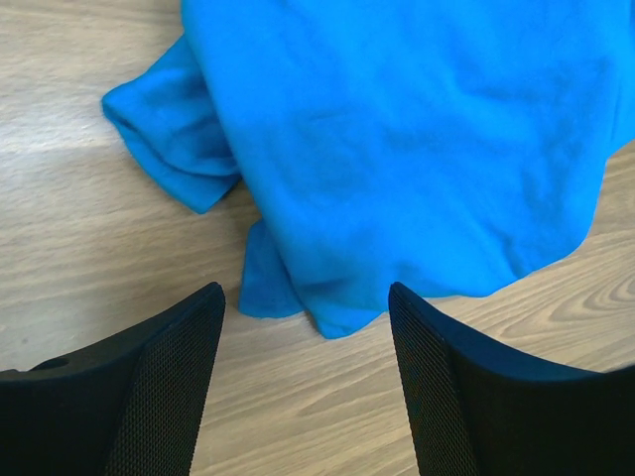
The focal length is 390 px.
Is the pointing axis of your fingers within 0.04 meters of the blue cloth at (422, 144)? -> No
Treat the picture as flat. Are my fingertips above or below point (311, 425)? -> Above
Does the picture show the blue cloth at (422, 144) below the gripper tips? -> No
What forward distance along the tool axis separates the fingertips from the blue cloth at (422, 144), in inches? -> Approx. 2.1 inches
